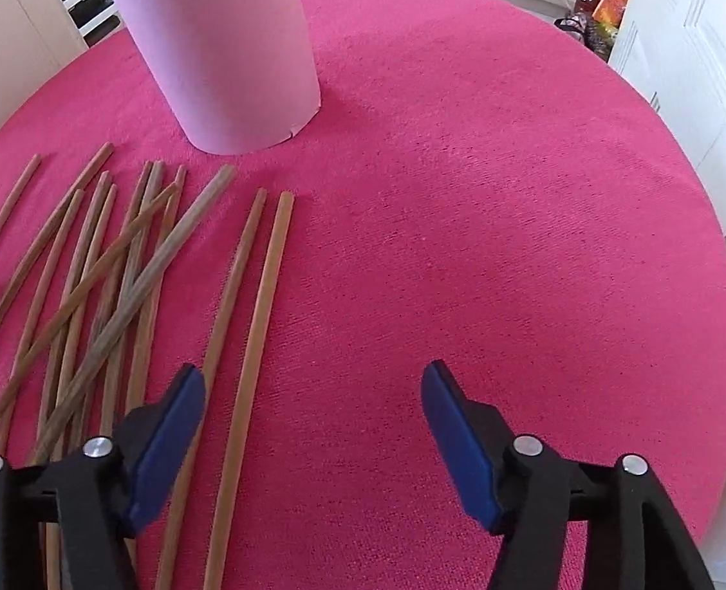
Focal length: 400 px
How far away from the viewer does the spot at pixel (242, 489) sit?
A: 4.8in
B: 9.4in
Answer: A
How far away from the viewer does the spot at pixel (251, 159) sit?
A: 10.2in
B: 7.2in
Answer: B
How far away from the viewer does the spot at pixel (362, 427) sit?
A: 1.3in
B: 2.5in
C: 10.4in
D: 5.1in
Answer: D
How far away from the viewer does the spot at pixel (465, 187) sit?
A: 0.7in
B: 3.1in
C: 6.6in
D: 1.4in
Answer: C
